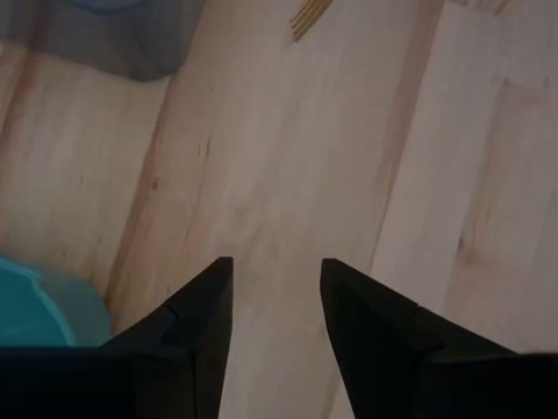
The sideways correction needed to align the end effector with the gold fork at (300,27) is 0.019 metres to the right.
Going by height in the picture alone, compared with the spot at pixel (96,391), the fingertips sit higher.
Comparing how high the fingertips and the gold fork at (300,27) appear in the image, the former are lower.
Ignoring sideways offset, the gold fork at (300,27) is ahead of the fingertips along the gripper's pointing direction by 0.140 metres.
